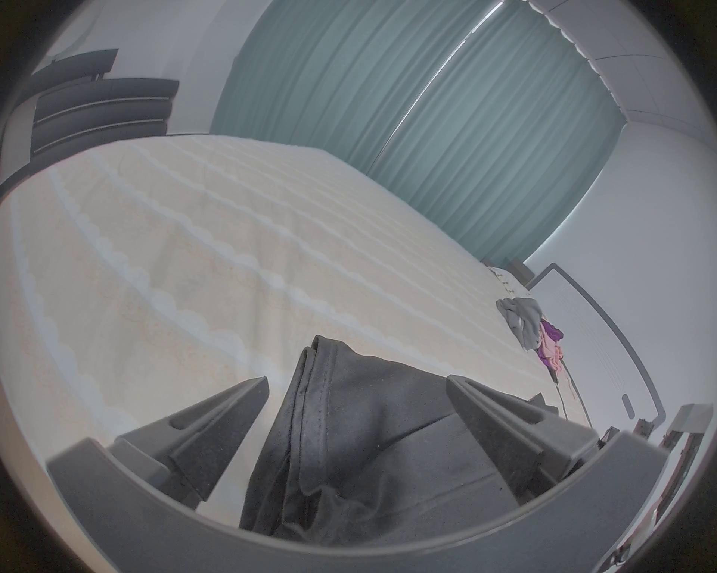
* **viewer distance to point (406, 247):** 46 cm.
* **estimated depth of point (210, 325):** 11 cm.
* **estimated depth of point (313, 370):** 13 cm.
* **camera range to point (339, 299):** 21 cm.
